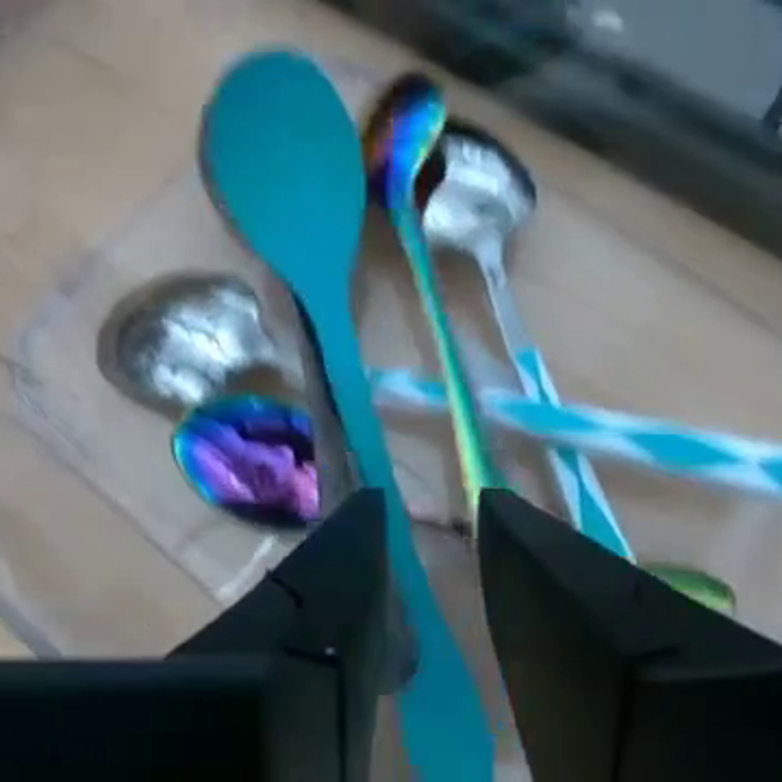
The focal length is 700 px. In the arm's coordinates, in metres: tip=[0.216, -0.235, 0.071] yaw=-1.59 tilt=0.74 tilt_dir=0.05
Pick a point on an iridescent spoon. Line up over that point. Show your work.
Iridescent spoon: pixel (405, 122)
Going straight down, the gripper lands at: (424, 568)
Offset right in the image ≈ -0.002 m
Offset up in the image ≈ 0.115 m
Image right, in the arm's axes = (cos(yaw), sin(yaw)) = (cos(-1.59), sin(-1.59)) = (-0.019, -1.000)
Image up, in the arm's axes = (-sin(yaw), cos(yaw)) = (1.000, -0.019)
Move = offset right × image right + offset up × image up = -0.002 × (-0.019, -1.000) + 0.115 × (1.000, -0.019) = (0.115, 0.000) m
Target = tip + move = (0.216, -0.235) + (0.115, 0.000) = (0.331, -0.235) m
Length of the move = √(0.115² + 0.000²) = 0.115 m
Already lined up (within 0.02 m)? 0.115 ≥ 0.02, so no
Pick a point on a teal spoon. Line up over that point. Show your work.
Teal spoon: pixel (279, 140)
Going straight down, the gripper lands at: (424, 568)
Offset right in the image ≈ -0.034 m
Offset up in the image ≈ 0.101 m
Image right, in the arm's axes = (cos(yaw), sin(yaw)) = (cos(-1.59), sin(-1.59)) = (-0.019, -1.000)
Image up, in the arm's axes = (-sin(yaw), cos(yaw)) = (1.000, -0.019)
Move = offset right × image right + offset up × image up = -0.034 × (-0.019, -1.000) + 0.101 × (1.000, -0.019) = (0.102, 0.032) m
Target = tip + move = (0.216, -0.235) + (0.102, 0.032) = (0.318, -0.203) m
Length of the move = √(0.102² + 0.032²) = 0.107 m
Already lined up (within 0.02 m)? 0.107 ≥ 0.02, so no
